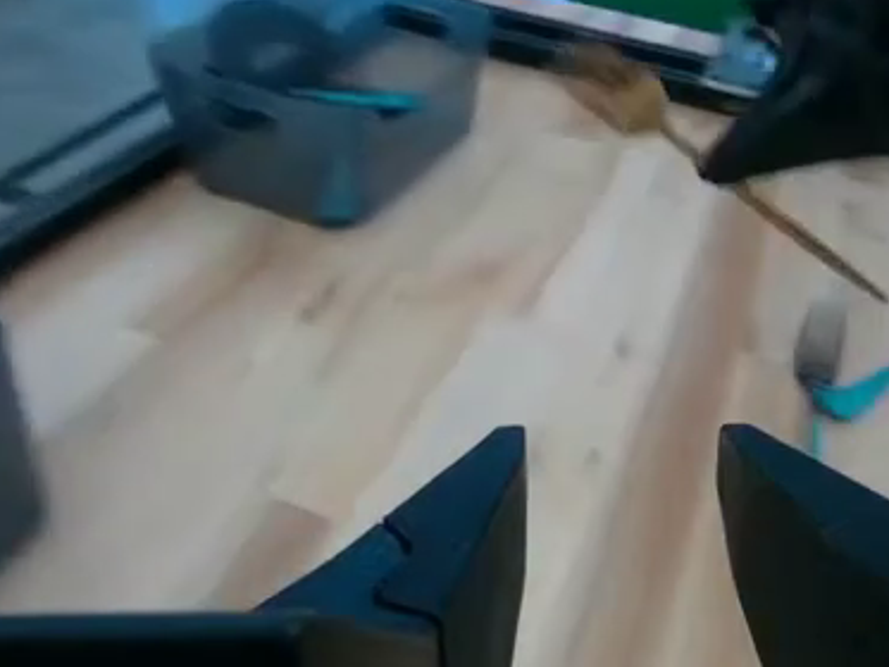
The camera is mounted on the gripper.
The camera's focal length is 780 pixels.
| the dark grey bin at (315, 160) lateral position vs fingertips | Left by 5.6 inches. |
| forward fingertip travel left to the dark grey bin at (315, 160) | 13.0 inches. |
